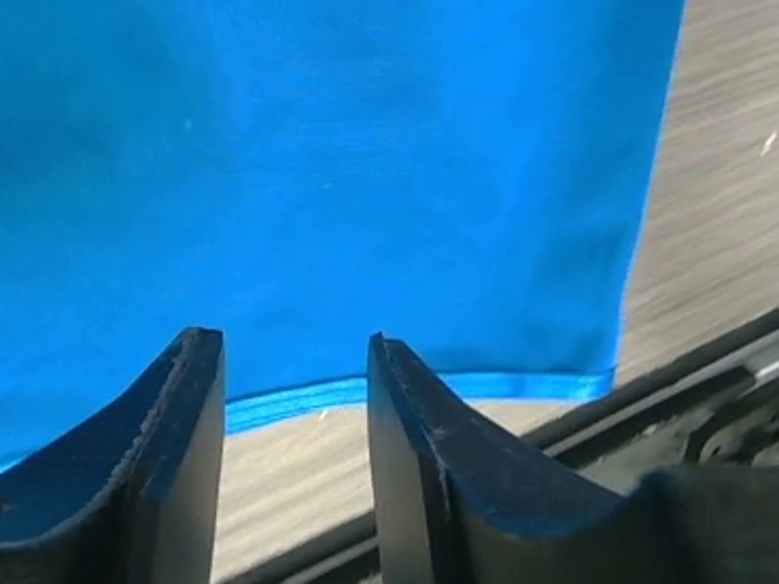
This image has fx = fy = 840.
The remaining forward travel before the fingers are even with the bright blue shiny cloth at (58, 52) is 5.7 cm.
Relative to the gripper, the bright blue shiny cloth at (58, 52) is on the left.
